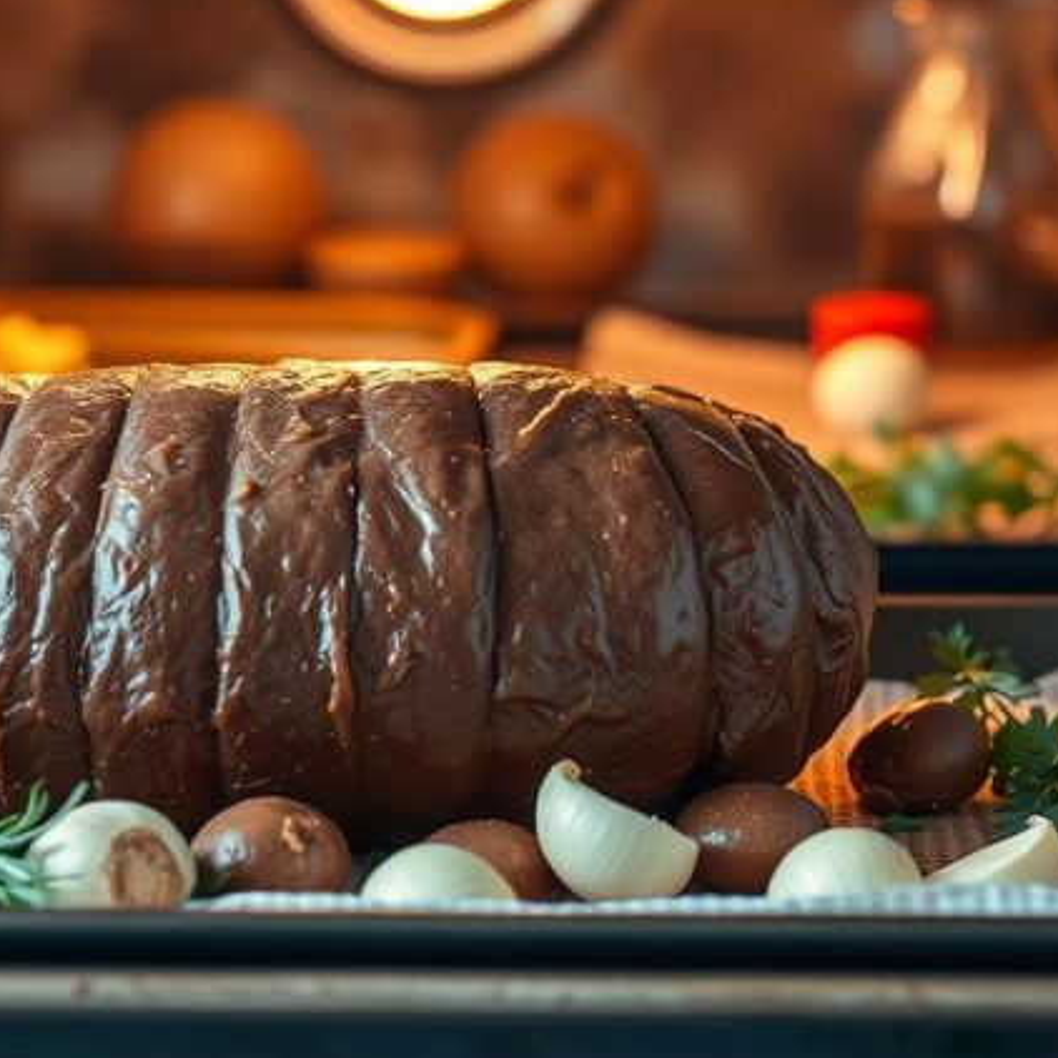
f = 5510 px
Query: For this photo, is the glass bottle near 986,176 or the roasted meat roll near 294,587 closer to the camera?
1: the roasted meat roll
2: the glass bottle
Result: 1
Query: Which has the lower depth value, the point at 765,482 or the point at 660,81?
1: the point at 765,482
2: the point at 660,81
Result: 1
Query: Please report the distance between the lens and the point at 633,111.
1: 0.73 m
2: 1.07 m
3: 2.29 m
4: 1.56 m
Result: 4
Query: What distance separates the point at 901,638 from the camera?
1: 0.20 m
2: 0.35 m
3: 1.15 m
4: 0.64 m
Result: 3
